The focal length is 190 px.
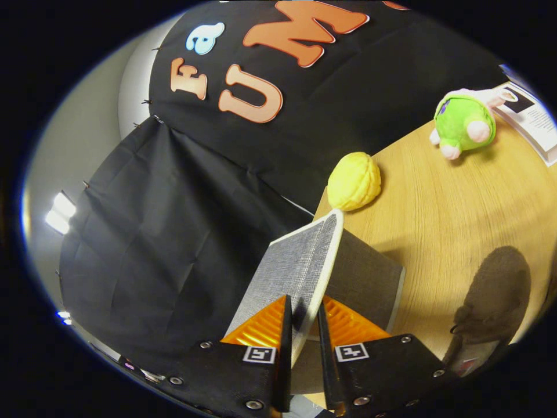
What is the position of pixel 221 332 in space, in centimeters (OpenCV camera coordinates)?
(-32.9, 73.8, 77.6)

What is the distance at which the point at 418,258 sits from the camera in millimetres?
224

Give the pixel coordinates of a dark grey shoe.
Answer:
(496, 296)

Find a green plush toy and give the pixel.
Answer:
(465, 125)

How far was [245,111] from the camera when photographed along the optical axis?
0.76m

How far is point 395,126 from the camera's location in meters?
0.50

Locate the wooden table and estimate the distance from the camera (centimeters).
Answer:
(447, 215), 21.2 centimeters

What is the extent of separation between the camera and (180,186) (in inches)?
37.52

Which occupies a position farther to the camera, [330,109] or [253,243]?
[253,243]

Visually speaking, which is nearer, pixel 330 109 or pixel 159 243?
pixel 330 109

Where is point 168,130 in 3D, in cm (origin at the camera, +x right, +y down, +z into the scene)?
(-76.2, -60.5, 103.0)

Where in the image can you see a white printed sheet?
(534,118)

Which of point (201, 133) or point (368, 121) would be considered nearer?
point (368, 121)

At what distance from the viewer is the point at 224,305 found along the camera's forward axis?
2.743ft

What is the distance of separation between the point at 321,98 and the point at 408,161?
40.1 cm

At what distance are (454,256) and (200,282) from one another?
994 millimetres

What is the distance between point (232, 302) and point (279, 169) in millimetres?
844

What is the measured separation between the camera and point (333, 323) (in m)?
0.09

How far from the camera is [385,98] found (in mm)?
434

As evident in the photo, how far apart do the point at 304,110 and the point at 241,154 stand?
1.644 feet

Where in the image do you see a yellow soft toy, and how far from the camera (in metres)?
[354,182], 0.399 metres

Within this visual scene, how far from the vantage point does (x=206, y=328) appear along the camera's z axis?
763 millimetres
